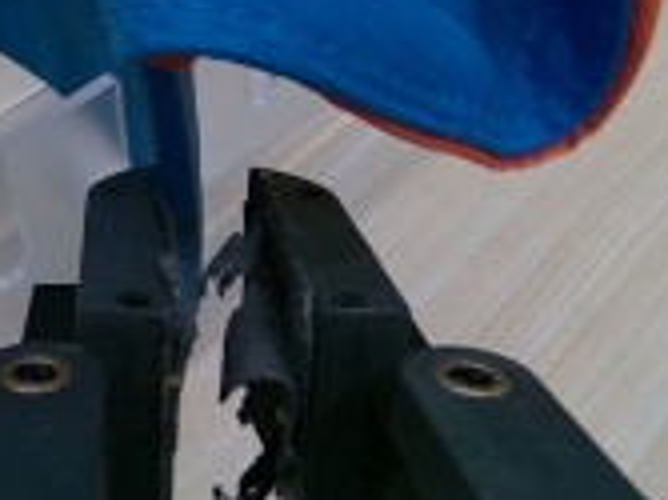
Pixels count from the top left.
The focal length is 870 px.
Operator: Which sits further from the lens, the point at (350, 366) or the point at (538, 206)?
Robot: the point at (538, 206)
Operator: From the camera, how far is the point at (430, 162)?
Robot: 0.256 m
Operator: What depth would a depth sensor at the camera report for the point at (434, 462)?
Robot: 0.070 m
Operator: What's the distance from my viewpoint to the point at (654, 198)?
Robot: 0.260 m
Operator: What's the range from the camera to the point at (10, 226)?
Robot: 0.166 m
Operator: Estimate depth: the point at (18, 210).
Robot: 0.164 m
